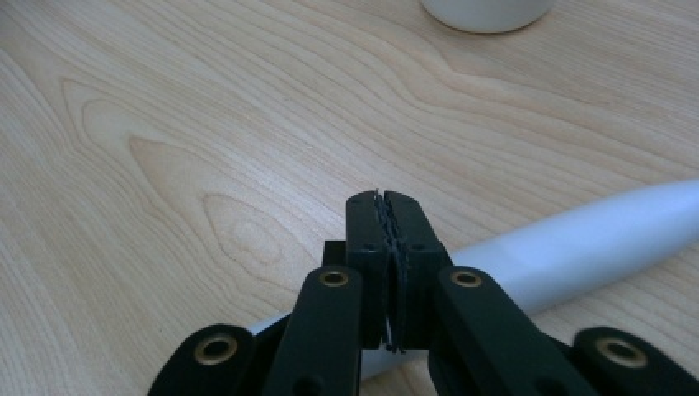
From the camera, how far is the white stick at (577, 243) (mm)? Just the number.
111
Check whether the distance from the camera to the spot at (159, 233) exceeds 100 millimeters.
yes
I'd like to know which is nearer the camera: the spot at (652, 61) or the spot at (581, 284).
spot at (581, 284)
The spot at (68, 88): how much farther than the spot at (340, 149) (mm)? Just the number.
39
